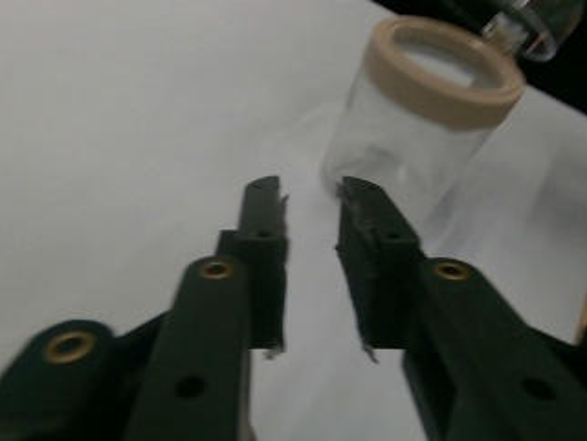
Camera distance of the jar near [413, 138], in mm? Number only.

193

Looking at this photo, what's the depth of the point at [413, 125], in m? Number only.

0.187

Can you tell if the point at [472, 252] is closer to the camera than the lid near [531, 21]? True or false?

false

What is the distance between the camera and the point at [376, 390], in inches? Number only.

6.9

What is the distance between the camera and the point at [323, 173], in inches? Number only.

10.0

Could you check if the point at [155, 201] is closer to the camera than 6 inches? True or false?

false

